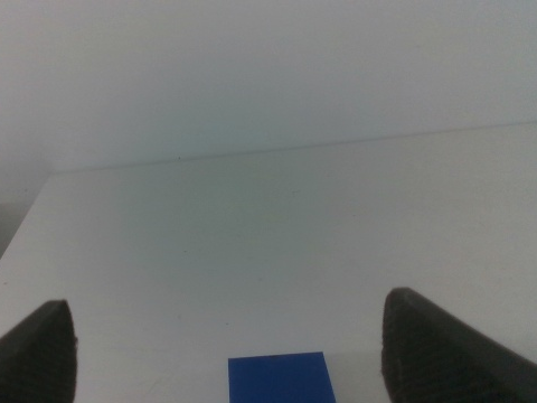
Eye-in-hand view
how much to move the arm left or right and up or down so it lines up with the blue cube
29 millimeters to the right; 102 millimeters down
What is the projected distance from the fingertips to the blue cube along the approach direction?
approximately 108 millimeters
